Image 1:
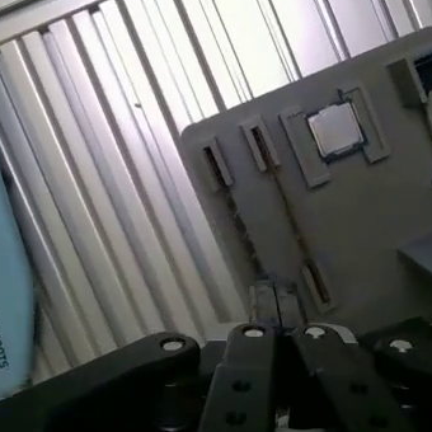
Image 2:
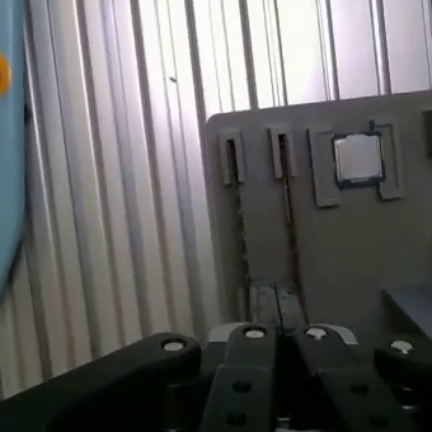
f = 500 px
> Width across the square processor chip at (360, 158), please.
3.3 cm.
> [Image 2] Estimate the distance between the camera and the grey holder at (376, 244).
37.3 cm.
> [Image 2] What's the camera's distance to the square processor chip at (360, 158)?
35.9 cm.
